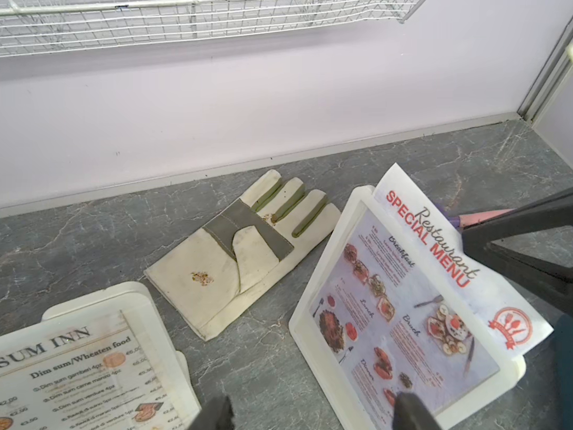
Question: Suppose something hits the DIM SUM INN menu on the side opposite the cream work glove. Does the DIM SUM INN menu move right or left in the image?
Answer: right

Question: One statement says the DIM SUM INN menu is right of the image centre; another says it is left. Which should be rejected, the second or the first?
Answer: the first

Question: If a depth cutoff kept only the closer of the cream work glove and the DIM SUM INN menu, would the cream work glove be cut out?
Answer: yes

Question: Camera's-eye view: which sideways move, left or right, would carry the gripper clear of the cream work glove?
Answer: right

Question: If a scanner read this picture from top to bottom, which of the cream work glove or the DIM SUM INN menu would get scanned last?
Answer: the DIM SUM INN menu

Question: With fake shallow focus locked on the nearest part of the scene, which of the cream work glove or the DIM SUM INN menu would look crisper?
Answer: the DIM SUM INN menu

